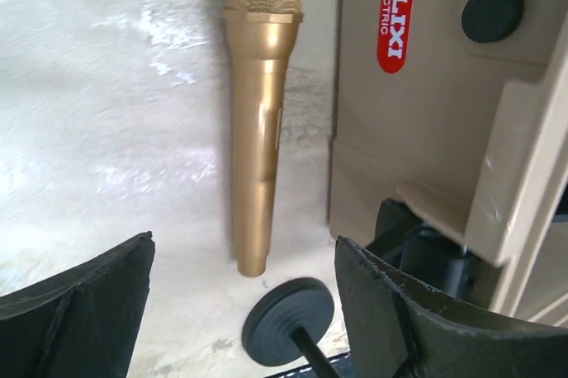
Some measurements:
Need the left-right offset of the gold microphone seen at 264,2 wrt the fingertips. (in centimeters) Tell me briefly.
Probably 0.9 cm right.
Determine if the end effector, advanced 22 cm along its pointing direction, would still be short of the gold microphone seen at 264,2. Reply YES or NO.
NO.
